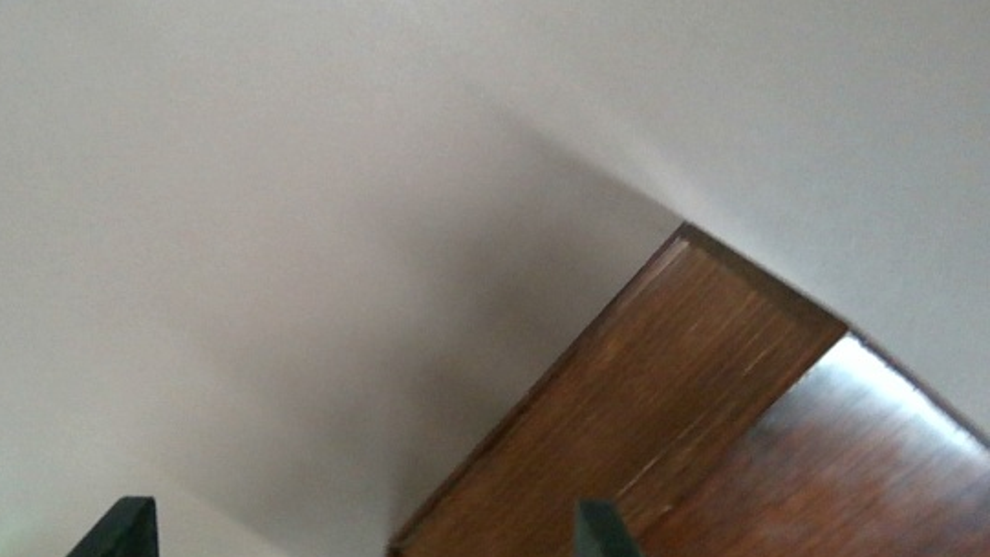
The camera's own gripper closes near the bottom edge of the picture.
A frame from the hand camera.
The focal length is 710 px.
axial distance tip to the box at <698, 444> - 17 centimeters
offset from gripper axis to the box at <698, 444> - 15 centimeters to the right, 4 centimeters down
